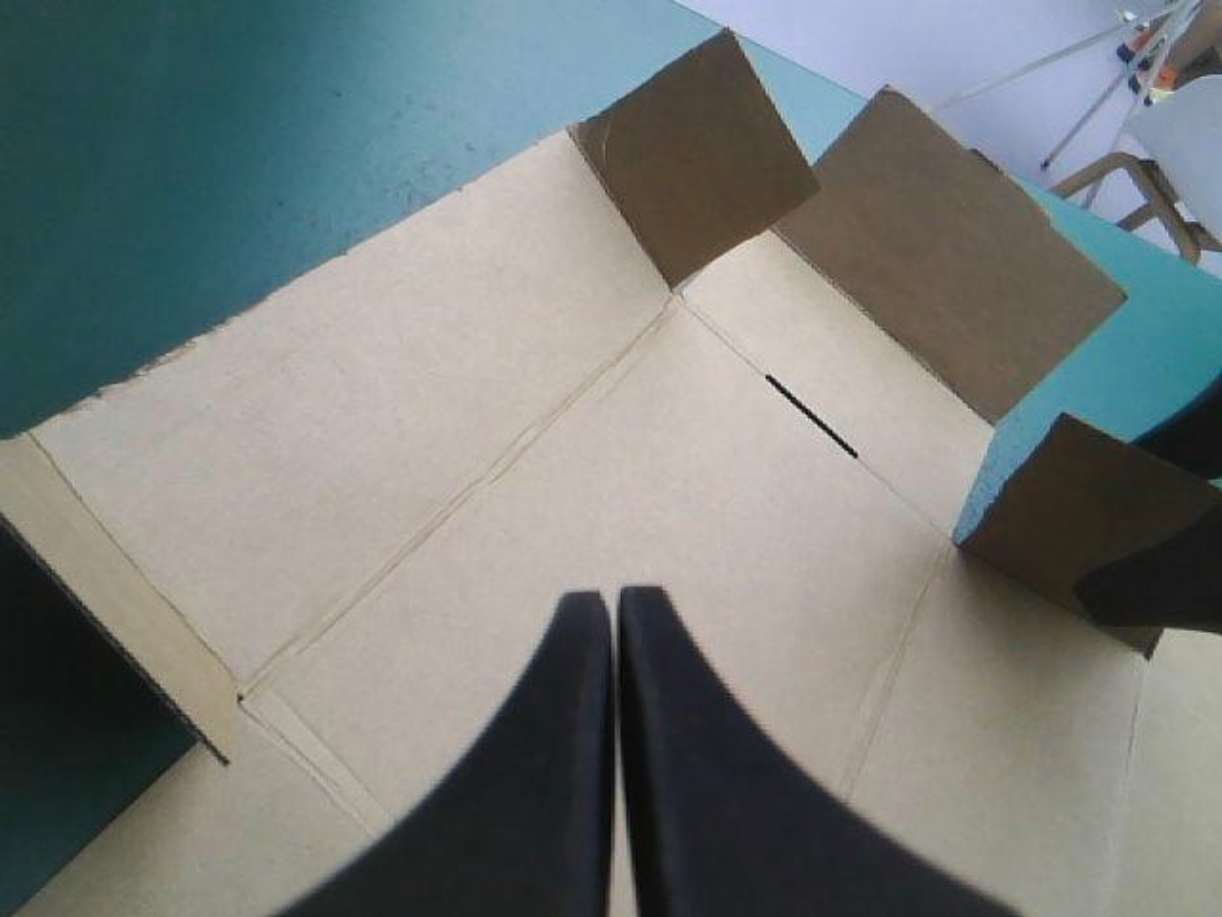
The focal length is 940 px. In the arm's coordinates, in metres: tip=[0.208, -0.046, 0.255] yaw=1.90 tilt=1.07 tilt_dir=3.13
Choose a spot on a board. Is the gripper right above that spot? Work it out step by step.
Board: at (476, 440)
Where the gripper would land: (242, 892)
Error right in the image ≈ 0.057 m
Error up in the image ≈ 0.159 m
Image right, in the arm's axes = (cos(yaw), sin(yaw)) = (cos(1.90), sin(1.90)) = (-0.323, 0.946)
Image up, in the arm's axes = (-sin(yaw), cos(yaw)) = (-0.946, -0.323)
Move = error right * image right + error up * image up = 0.057 * (-0.323, 0.946) + 0.159 * (-0.946, -0.323) = (-0.169, 0.003) m
New position = tip + move = (0.208, -0.046) + (-0.169, 0.003) = (0.039, -0.043) m
Distance to move = sqrt((-0.169)^2 + 0.003^2) = 0.169 m
Lined up (within 0.02 m)? 0.169 >= 0.02, so no
